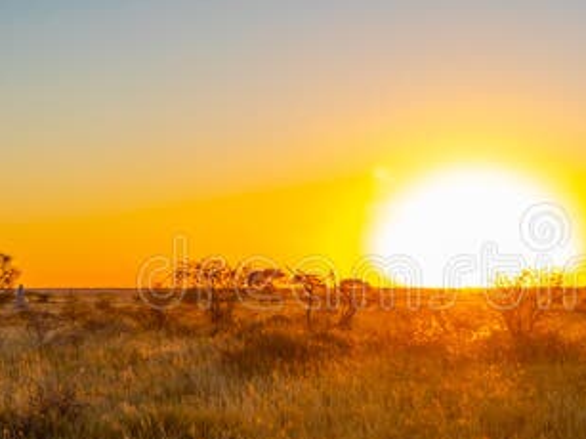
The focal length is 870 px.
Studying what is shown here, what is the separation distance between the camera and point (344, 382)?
14.0 metres

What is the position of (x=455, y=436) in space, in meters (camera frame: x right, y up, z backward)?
(1.96, -2.63, -10.24)

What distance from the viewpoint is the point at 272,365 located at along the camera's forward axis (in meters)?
16.9

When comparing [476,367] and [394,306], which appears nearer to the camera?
[476,367]

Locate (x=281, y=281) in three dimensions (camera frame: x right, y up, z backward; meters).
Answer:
(-0.36, -2.45, -34.04)

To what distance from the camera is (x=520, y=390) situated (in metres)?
13.5

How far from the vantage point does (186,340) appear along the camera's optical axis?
24.0 m

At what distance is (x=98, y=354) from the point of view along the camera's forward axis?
66.5 ft

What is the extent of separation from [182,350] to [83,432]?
32.3 feet

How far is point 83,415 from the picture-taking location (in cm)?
1173

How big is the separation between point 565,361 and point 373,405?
25.9 feet

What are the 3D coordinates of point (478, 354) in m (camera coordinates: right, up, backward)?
(4.18, -3.06, -19.10)

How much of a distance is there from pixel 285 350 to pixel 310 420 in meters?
7.16

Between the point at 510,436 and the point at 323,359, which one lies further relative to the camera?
the point at 323,359

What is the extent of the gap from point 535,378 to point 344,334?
26.6 feet

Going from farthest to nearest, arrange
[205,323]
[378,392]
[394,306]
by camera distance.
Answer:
1. [394,306]
2. [205,323]
3. [378,392]

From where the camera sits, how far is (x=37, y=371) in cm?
1654

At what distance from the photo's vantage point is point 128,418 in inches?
449

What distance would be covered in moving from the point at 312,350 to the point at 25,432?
324 inches

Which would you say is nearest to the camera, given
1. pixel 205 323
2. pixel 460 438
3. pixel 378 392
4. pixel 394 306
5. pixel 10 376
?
pixel 460 438

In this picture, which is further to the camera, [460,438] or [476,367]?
[476,367]

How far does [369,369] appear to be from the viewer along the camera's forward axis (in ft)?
52.4

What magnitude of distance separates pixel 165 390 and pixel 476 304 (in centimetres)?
2724
